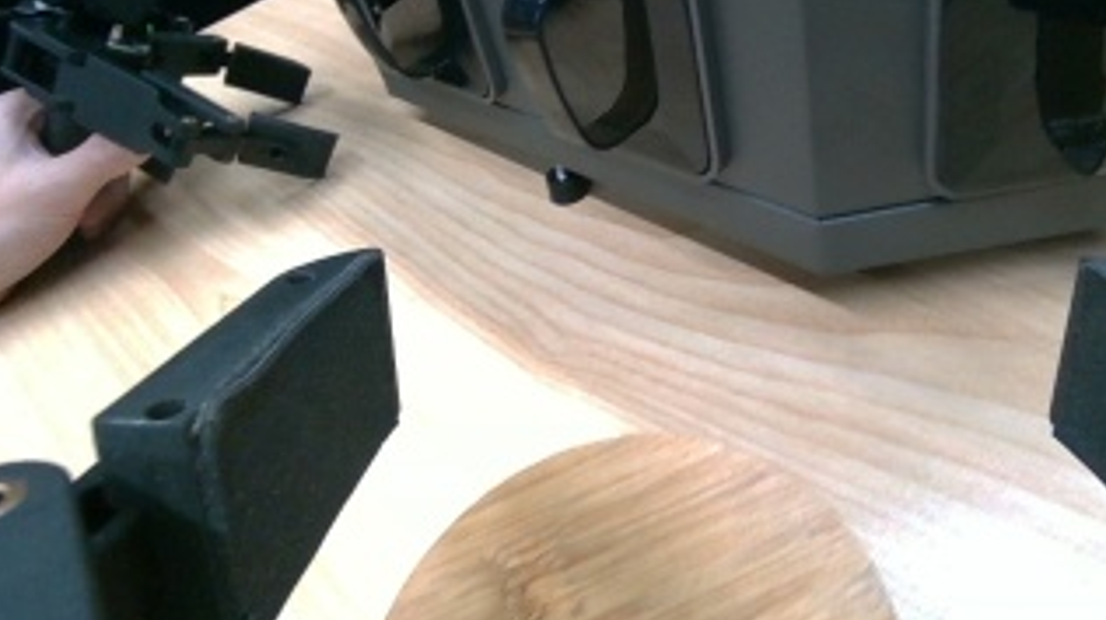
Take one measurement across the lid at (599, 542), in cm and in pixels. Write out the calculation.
Real size: about 5.8 cm
Endpoints: (439, 542), (859, 542)
Size in the image = 859 - 439 = 420 px
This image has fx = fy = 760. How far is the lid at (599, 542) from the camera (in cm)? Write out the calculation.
Depth = focal length * real size / size in the image = 760 * 5.8 / 420 = 10.5 cm
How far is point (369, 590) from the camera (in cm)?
20.1
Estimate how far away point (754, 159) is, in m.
0.214
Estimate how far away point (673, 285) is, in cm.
26.2
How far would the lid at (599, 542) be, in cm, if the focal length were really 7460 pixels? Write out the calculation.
Depth = focal length * real size / size in the image = 7460 * 5.8 / 420 = 103.0 cm
